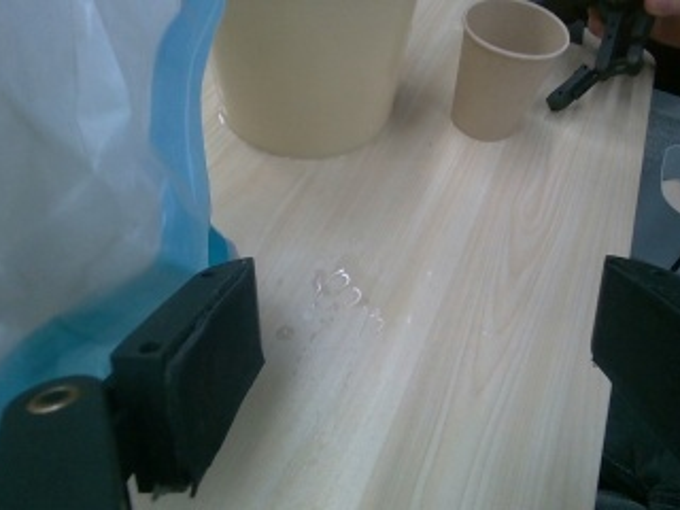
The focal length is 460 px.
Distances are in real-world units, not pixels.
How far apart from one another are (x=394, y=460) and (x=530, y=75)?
256mm

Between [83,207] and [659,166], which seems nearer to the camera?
[83,207]

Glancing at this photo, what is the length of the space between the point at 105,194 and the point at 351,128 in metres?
0.243

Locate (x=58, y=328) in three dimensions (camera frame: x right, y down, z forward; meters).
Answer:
(-0.065, 0.017, 0.114)

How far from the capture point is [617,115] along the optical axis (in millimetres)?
383

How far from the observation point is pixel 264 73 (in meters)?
0.280

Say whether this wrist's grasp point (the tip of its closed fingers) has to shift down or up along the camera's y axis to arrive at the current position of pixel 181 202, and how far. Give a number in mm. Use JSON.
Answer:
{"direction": "up", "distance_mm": 20}

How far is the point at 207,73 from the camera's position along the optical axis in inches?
15.01

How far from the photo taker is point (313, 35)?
25.5 cm

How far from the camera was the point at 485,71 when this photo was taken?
0.306 meters

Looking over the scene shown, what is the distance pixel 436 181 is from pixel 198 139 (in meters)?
0.227

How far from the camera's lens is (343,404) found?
0.243 m

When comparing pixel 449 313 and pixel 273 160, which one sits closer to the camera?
pixel 449 313

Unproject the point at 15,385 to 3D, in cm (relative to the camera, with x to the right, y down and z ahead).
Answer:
(-6.4, 2.6, 9.7)

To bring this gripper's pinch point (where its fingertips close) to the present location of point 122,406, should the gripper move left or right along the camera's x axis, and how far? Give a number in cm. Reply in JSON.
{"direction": "left", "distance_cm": 5.0}

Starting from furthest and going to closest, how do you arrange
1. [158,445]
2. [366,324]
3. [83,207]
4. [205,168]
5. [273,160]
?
[273,160] → [366,324] → [205,168] → [83,207] → [158,445]

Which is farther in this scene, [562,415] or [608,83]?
[608,83]

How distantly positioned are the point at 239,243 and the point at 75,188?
198 mm

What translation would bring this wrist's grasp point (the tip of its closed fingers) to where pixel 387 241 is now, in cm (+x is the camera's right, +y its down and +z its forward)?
(1.2, -1.7, 18.8)

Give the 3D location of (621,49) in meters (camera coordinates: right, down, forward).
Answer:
(0.225, -0.164, 0.346)

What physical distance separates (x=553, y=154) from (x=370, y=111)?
0.501ft

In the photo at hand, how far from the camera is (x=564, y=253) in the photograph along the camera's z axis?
0.300 meters

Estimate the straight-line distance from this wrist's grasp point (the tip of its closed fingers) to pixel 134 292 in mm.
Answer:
67

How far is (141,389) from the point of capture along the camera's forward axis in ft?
0.216

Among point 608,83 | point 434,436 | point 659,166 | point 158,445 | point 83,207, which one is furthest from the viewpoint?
point 659,166

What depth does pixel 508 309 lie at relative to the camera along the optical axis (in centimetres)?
27.6
